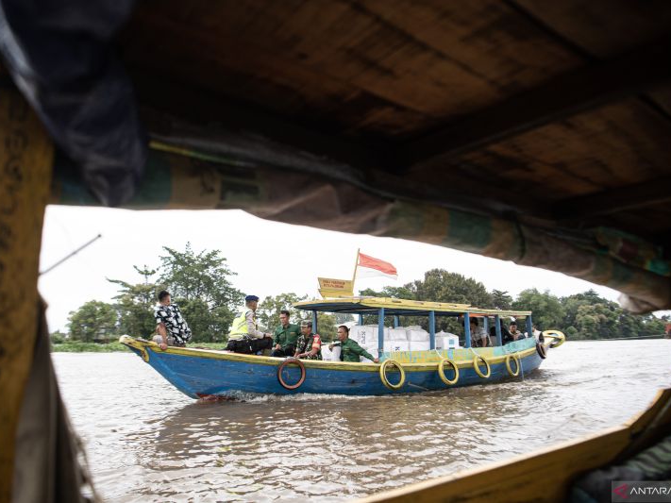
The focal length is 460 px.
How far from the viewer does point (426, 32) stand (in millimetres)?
1455

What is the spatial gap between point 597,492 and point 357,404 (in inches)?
279

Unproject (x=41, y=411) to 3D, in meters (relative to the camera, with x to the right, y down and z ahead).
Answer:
(-0.81, 0.44, 1.23)

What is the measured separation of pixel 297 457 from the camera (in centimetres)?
601

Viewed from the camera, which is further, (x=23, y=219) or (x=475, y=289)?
(x=475, y=289)

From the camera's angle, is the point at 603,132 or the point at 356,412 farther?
the point at 356,412

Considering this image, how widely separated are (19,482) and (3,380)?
0.28 m

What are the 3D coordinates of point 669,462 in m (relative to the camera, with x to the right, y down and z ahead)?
(1.94, 1.23, 2.71)

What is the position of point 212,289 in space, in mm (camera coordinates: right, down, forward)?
(-12924, 3979, 47511)

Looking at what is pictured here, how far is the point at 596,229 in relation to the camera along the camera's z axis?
10.8ft

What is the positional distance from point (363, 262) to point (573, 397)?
6.03m

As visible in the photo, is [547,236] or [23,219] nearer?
[23,219]

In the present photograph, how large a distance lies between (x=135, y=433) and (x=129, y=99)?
7.53 m

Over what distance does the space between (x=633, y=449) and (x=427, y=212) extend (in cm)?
212

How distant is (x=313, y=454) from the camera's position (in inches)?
241

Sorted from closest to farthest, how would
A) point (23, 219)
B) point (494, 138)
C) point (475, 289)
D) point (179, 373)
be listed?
1. point (23, 219)
2. point (494, 138)
3. point (179, 373)
4. point (475, 289)

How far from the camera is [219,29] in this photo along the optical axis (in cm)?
140

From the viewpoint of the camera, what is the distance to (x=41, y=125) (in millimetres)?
1264

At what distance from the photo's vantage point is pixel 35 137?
125 cm

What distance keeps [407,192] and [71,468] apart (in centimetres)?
179

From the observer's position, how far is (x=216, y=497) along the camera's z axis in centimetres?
466

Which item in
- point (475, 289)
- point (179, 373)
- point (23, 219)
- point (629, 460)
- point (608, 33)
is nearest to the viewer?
point (23, 219)

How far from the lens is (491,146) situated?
2.25m
